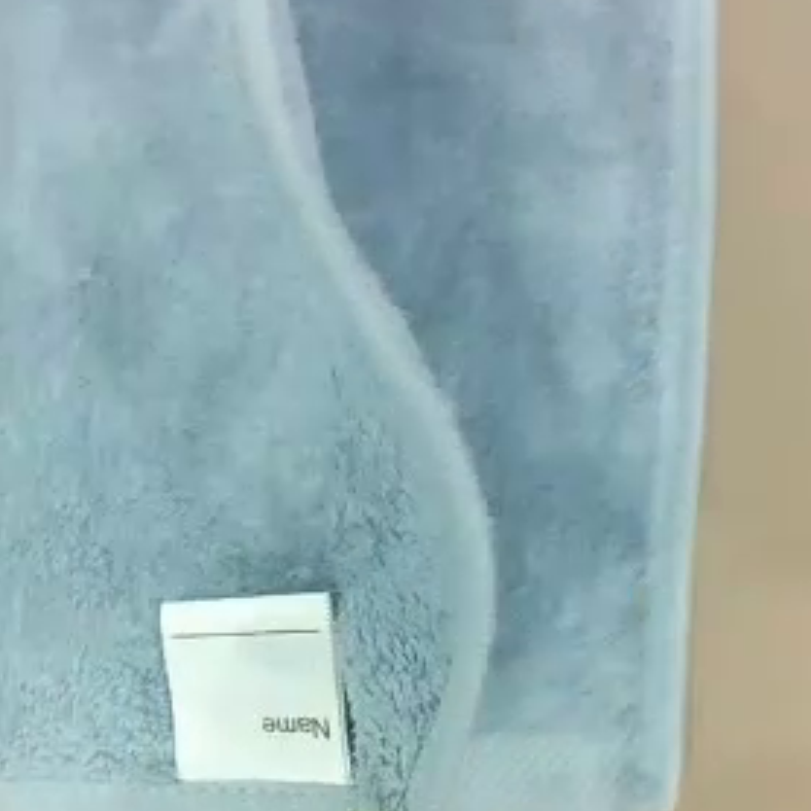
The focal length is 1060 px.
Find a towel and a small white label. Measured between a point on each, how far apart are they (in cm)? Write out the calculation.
Towel: at (261, 205), depth ≈ 18.5 cm
Small white label: at (255, 684), depth ≈ 20.1 cm
Gap in the image plane ≈ 8.9 cm
Depth gap = 20.1 - 18.5 = 1.6 cm
Total distance = √(gap in the image plane² + depth gap²) = √(8.9² + 1.6²) = 9.0 cm
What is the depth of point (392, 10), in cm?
17.7
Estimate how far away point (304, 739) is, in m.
0.203
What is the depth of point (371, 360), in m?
0.189
